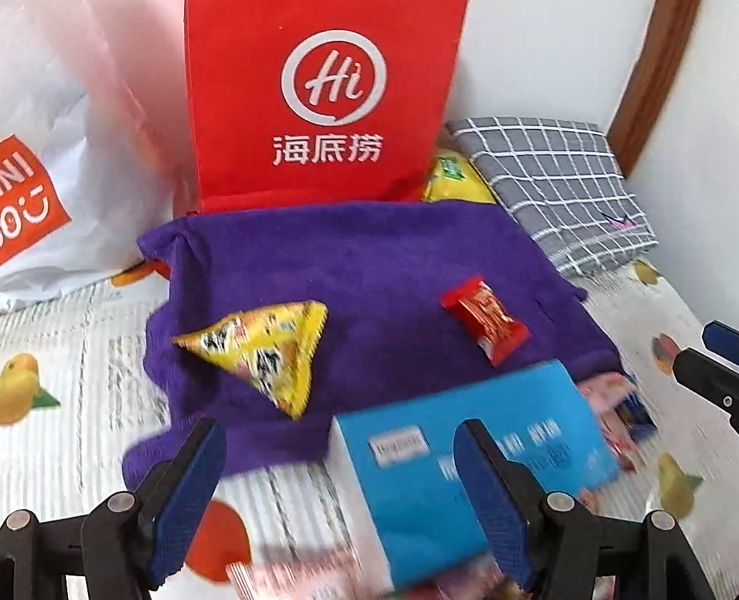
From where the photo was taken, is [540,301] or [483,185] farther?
[483,185]

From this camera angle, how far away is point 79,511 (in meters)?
0.155

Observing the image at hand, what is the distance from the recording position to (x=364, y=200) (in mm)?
366

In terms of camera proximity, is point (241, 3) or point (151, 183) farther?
point (151, 183)

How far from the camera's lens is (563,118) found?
1.694 ft

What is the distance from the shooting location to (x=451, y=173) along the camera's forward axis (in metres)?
0.409

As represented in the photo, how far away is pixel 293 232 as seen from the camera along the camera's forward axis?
1.107 feet

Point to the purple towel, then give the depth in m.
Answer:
(379, 252), 0.358 m

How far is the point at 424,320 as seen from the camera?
1.008 ft

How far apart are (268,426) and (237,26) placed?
0.860ft

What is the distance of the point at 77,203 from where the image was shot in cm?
21.4

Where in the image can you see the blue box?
[448,453]

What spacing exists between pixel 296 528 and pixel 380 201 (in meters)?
0.296

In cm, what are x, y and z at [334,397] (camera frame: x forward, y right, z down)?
(24.5, -2.2, 6.3)

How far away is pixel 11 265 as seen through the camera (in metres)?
0.204

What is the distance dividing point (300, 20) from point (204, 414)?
27.0 cm

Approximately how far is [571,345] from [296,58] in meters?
0.318

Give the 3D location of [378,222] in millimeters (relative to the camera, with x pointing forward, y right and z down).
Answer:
(364, 9, -74)
